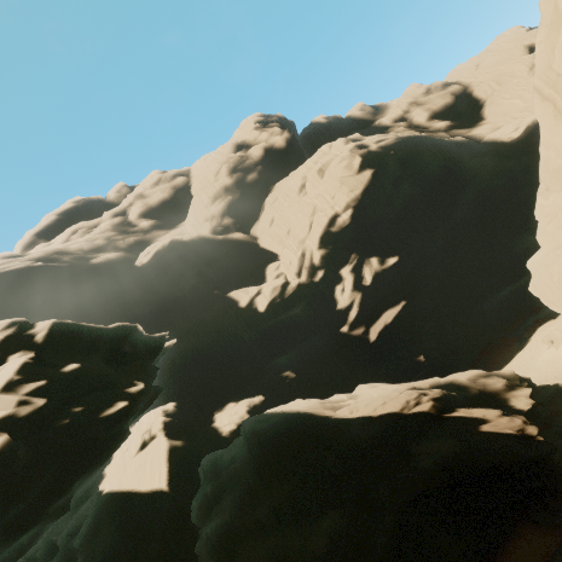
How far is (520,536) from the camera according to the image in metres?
14.3

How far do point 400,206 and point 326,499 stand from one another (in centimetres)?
4858

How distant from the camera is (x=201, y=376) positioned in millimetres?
50218

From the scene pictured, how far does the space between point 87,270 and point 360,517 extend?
210ft

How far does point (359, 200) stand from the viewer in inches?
2145

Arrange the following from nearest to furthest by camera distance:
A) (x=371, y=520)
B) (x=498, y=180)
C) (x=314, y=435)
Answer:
(x=371, y=520), (x=314, y=435), (x=498, y=180)

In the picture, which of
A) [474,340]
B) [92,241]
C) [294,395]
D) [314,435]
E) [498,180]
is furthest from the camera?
[92,241]

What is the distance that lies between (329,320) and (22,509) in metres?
46.3

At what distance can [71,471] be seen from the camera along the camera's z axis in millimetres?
10893

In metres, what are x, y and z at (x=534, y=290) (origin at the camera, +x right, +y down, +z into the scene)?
(21.74, 0.81, 32.04)

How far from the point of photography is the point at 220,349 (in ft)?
177

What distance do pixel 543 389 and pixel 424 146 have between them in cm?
4672

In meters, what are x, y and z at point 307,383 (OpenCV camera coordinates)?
(3.40, 12.60, 47.64)

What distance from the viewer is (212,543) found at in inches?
752

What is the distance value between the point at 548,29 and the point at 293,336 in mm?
41720

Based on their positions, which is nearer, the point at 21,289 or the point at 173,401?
the point at 173,401

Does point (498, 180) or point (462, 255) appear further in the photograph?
point (498, 180)

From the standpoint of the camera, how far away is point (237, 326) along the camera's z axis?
5761 cm

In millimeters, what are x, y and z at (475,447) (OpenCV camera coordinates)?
(7790, 6637, 15137)

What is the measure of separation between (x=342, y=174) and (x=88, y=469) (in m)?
53.1

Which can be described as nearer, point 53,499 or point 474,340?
point 53,499

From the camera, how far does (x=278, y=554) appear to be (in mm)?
16707

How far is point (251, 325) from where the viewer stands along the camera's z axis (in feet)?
186
